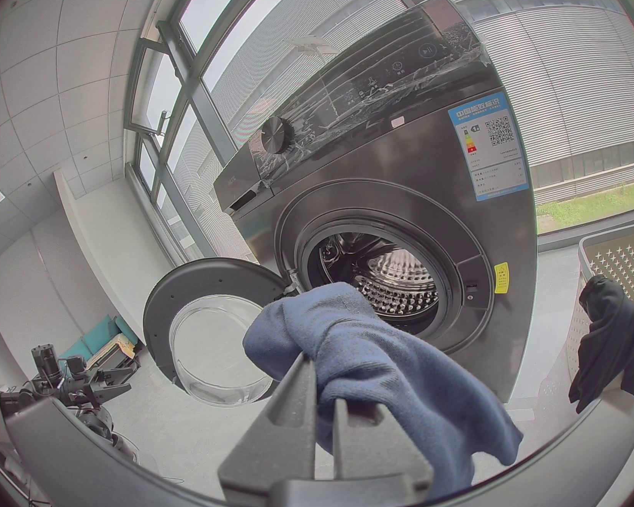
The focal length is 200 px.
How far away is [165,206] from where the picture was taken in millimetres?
2830

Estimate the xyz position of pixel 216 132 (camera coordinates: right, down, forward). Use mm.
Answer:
(-759, -907, 1250)

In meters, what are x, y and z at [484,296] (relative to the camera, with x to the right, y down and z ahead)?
(0.257, 0.069, 0.246)

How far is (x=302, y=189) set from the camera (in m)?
0.325

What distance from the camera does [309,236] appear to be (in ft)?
1.263

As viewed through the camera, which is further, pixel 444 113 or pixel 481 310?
pixel 481 310

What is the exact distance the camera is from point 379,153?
0.740 ft

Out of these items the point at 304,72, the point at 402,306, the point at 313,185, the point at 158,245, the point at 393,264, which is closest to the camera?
the point at 313,185

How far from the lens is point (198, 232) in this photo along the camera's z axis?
95.94 inches

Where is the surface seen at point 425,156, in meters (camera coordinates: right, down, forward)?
(0.127, -0.112, 0.197)

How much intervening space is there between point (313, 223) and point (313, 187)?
7.5cm

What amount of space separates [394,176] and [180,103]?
7.272ft

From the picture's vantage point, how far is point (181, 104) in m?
1.360

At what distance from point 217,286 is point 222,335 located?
127 millimetres

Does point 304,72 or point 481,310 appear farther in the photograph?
point 304,72

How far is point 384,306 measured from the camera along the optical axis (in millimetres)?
542

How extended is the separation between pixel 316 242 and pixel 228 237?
2.027 meters

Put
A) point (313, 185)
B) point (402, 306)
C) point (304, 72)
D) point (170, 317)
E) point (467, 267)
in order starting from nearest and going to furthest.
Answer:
point (467, 267) → point (313, 185) → point (170, 317) → point (402, 306) → point (304, 72)

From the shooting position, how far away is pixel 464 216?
0.686 feet

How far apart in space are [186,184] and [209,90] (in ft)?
4.136

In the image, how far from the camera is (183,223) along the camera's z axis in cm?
244.7

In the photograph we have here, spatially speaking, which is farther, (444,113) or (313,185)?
(313,185)

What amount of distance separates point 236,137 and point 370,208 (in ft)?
4.932
